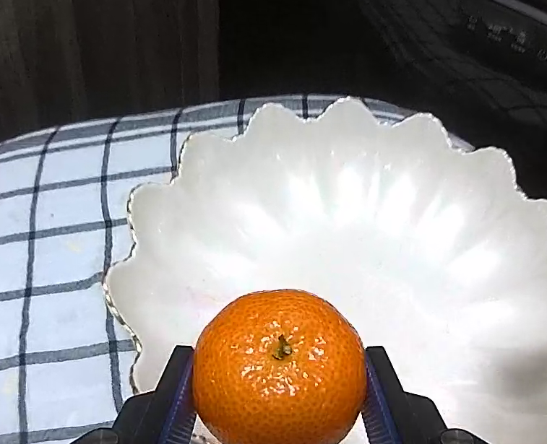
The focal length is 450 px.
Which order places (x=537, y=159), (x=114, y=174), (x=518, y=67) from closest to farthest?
(x=114, y=174) → (x=518, y=67) → (x=537, y=159)

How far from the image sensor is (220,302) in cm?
27.2

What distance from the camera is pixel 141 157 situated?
0.377 meters

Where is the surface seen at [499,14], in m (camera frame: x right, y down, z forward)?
(0.236, -0.221, 0.386)

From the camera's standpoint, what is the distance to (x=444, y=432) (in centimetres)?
7.1

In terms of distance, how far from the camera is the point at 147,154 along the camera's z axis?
0.379m

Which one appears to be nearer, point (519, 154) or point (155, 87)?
point (519, 154)

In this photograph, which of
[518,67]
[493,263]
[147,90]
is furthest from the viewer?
[147,90]

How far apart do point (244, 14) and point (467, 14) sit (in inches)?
12.76

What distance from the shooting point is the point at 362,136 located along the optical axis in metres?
0.331

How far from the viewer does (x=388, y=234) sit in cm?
32.1

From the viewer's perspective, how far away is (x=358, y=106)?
0.328m

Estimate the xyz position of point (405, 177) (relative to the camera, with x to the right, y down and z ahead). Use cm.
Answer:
(10.2, -3.5, 33.0)

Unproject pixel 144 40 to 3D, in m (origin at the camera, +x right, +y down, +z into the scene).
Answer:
(-0.188, -0.267, 0.592)

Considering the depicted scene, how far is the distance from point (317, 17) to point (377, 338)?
436 millimetres

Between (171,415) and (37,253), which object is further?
(37,253)

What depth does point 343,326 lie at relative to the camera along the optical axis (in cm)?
10.6

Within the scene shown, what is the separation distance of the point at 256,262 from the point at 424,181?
14.2 cm

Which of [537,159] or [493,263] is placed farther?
[537,159]

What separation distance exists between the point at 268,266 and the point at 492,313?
0.517ft

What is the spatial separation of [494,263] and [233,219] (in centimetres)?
19.0

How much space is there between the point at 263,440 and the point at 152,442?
2.6 cm

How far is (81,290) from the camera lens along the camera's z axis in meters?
0.279
